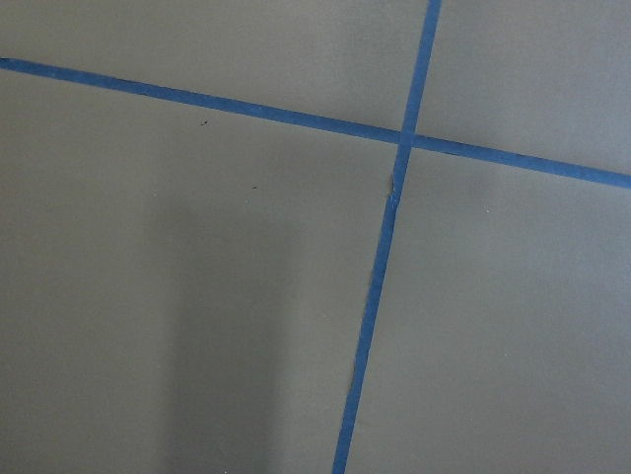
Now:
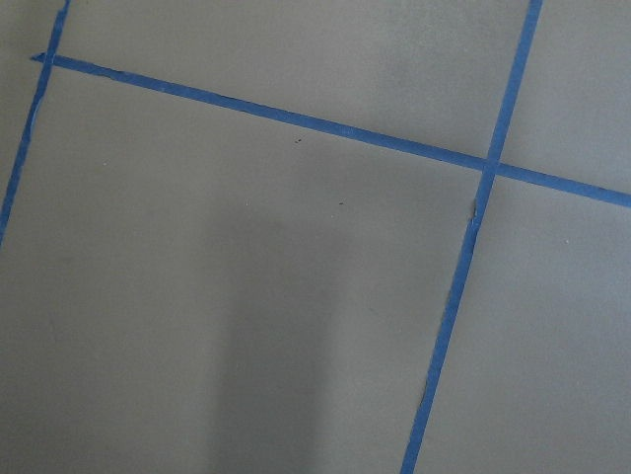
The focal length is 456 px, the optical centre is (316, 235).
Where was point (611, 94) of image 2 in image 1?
[524, 56]
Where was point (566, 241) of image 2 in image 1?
[486, 211]
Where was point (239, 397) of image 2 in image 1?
[162, 398]
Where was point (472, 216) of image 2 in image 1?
[391, 192]
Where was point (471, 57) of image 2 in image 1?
[380, 25]
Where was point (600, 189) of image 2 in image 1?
[518, 155]
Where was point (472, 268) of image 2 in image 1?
[394, 245]
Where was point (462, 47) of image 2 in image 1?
[370, 14]
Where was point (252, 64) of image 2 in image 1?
[150, 43]
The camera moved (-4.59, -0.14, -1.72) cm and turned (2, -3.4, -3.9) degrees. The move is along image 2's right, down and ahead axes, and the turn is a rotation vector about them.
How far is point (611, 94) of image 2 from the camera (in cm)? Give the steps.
Same point in image 1: (524, 56)
Lens distortion: small
With the camera's turn undone = (524, 56) rotated by (-2, 3.4, 3.9) degrees = (566, 85)
Disparity in x = 566 − 611 = -45 px
Pixels from centre = 566 − 316 = 250 px
Depth = (focal length × move right − pixels from centre × move ahead) / disparity = (456 × (-4.59) − 250 × (-1.72)) / (-45) = (-2093.04 − (-430)) / (-45) = -1663.04 / (-45) = 37.0 cm
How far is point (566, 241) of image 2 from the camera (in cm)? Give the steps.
Same point in image 1: (486, 211)
Lens distortion: small
With the camera's turn undone = (486, 211) rotated by (-2, 3.4, 3.9) degrees = (518, 239)
Disparity in x = 518 − 566 = -48 px
Pixels from centre = 518 − 316 = 202 px
Depth = (focal length × move right − pixels from centre × move ahead) / disparity = (456 × (-4.59) − 202 × (-1.72)) / (-48) = (-2093.04 − (-347.44)) / (-48) = -1745.6 / (-48) = 36.4 cm
